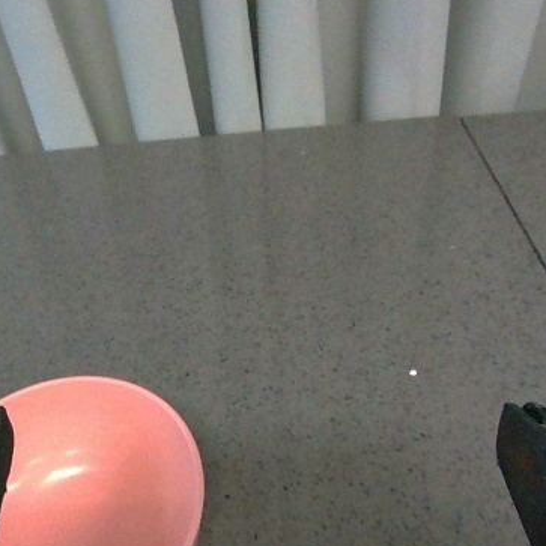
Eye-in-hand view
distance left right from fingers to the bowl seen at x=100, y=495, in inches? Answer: Left 2.2 inches
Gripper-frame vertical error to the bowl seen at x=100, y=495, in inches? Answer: Down 7.3 inches
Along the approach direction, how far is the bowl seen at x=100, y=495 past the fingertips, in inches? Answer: 5.6 inches
